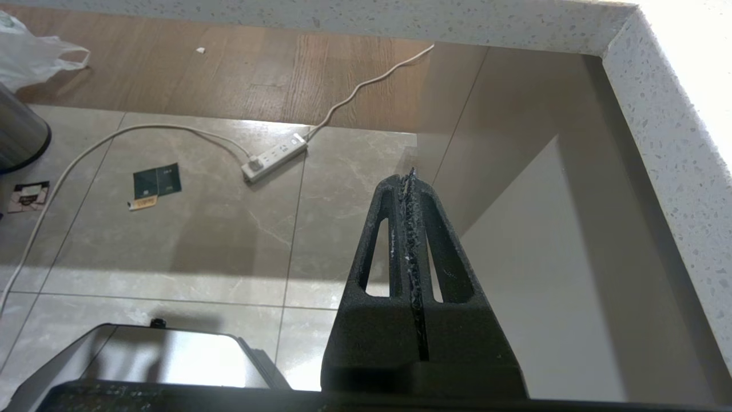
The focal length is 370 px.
Input: Between pixel column 353, row 60 and pixel column 283, row 373, what's closest to the camera? Reply in plain English.
Output: Of pixel column 353, row 60 and pixel column 283, row 373, nearest the camera position is pixel column 283, row 373.
Input: What depth would a depth sensor at the camera report for pixel column 571, row 354? Reply in plain English.
Output: From the viewpoint of this photo, pixel column 571, row 354 is 0.310 m away.
Input: I'm trying to tell which is farther from the camera, pixel column 687, row 334 or pixel column 259, row 126. Reply in plain English.
Output: Of pixel column 687, row 334 and pixel column 259, row 126, the one with the larger depth is pixel column 259, row 126.
